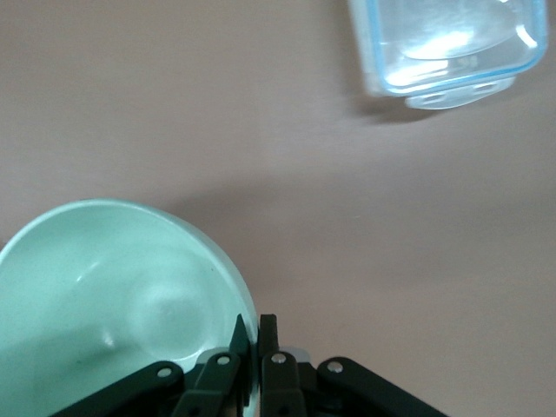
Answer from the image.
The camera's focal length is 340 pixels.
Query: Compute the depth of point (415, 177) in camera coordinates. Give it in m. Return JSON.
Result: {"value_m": 0.347}
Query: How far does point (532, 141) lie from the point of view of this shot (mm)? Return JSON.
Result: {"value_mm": 334}
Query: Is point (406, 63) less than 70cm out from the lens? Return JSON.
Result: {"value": true}
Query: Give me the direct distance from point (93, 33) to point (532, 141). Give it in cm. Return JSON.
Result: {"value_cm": 46.0}
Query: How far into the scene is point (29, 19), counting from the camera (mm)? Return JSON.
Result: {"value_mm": 344}
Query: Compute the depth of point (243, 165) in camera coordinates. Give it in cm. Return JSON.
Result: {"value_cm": 35.5}
